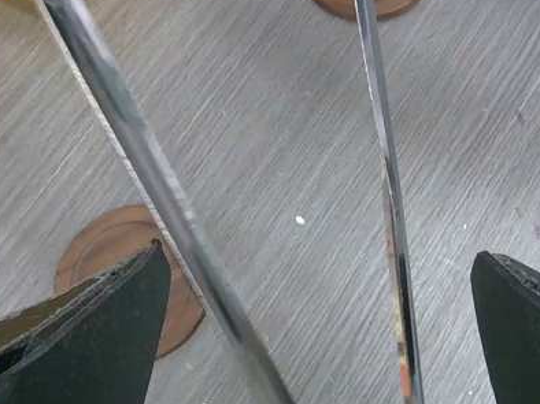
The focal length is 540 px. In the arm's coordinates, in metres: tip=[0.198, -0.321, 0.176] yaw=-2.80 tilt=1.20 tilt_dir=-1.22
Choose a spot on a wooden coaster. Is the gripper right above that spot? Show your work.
Wooden coaster: pixel (122, 232)
Spot straight below the gripper: (333, 324)
Offset right in the image: about -0.121 m
Offset up in the image: about 0.051 m
Image right, in the arm's axes = (cos(yaw), sin(yaw)) = (cos(-2.80), sin(-2.80)) = (-0.942, -0.335)
Image up, in the arm's axes = (-sin(yaw), cos(yaw)) = (0.335, -0.942)
Move = offset right * image right + offset up * image up = -0.121 * (-0.942, -0.335) + 0.051 * (0.335, -0.942) = (0.131, -0.008) m
Goal = tip + move = (0.198, -0.321) + (0.131, -0.008) = (0.329, -0.329) m
Length of the move = sqrt(0.131^2 + (-0.008)^2) = 0.131 m
Lined up (within 0.02 m)? 0.131 >= 0.02, so no
